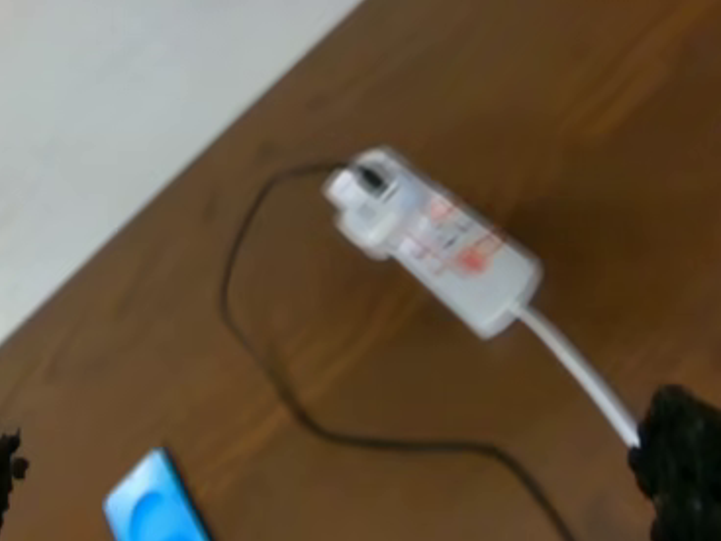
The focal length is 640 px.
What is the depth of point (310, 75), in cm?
72.5
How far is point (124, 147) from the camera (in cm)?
70.2
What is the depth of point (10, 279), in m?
0.719
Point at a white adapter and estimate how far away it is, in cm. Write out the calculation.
Pixel: (404, 218)
Edge pixels: (408, 268), (458, 202)
Size in pixels = √((458 - 408)² + (268 - 202)²) = 83 px
Real size ≈ 6.8 cm
Distance = focal length × real size / size in pixels = 640 × 6.8 / 83 = 52.4 cm
